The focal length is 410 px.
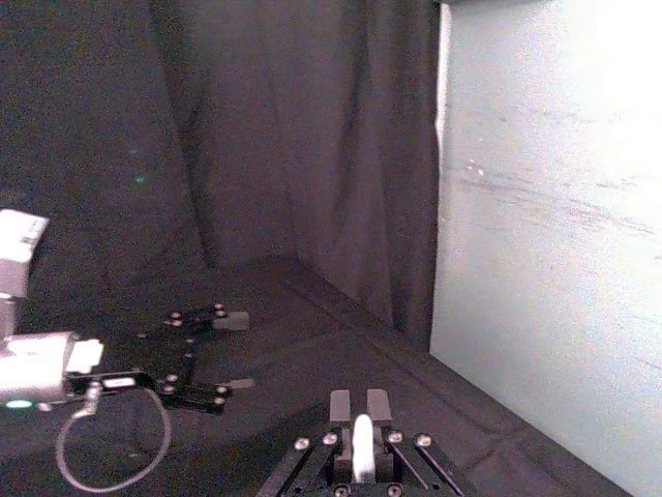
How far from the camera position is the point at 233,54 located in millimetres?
680

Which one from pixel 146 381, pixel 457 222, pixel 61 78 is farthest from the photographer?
pixel 457 222

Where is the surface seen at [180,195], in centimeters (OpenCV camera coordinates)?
(-26.9, -9.6, 72.7)

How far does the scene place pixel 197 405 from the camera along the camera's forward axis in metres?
0.342

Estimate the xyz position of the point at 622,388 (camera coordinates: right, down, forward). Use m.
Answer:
(0.448, 0.215, 0.620)

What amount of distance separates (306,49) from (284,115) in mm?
118

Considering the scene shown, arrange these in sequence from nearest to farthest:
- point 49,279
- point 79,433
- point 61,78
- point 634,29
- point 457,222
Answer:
point 79,433 → point 634,29 → point 61,78 → point 49,279 → point 457,222

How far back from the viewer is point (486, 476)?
1.290 ft

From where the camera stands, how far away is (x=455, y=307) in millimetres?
874

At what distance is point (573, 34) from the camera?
558 mm

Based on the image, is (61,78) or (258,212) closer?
(61,78)

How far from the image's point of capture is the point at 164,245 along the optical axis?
2.453ft

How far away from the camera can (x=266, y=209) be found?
2.658ft

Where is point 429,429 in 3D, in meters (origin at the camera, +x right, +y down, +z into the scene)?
(0.108, 0.197, 0.443)

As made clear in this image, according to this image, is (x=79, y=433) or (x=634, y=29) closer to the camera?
(x=79, y=433)

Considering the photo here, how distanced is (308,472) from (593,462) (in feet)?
2.615

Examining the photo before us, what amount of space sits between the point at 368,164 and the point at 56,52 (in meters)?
0.531

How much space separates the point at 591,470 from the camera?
0.390 m

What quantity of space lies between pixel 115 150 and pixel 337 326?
0.456 m

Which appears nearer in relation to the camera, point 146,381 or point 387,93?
point 146,381

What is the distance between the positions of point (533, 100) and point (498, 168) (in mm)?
122

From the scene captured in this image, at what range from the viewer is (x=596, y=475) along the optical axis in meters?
0.385

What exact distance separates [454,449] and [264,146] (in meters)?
0.582
